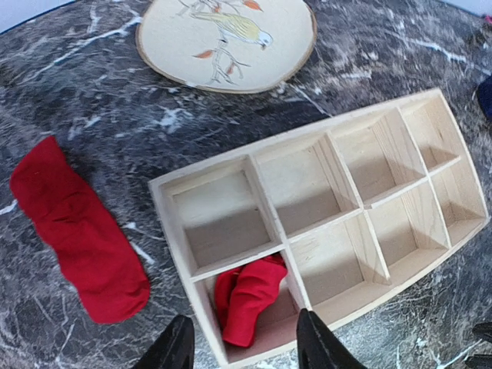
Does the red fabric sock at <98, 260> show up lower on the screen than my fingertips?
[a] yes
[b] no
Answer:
[b]
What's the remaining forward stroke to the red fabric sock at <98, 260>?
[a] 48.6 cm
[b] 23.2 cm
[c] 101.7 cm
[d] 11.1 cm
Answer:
[d]
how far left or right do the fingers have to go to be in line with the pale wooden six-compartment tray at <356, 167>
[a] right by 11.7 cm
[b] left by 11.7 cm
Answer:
[a]
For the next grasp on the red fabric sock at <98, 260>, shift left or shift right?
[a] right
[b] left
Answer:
[b]
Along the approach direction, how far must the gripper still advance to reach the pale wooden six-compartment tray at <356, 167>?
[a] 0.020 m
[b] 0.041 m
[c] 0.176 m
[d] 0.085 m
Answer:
[c]
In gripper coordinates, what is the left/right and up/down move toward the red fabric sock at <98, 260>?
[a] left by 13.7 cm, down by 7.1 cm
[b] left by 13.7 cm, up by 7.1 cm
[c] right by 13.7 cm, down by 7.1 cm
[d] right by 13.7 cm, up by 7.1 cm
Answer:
[a]
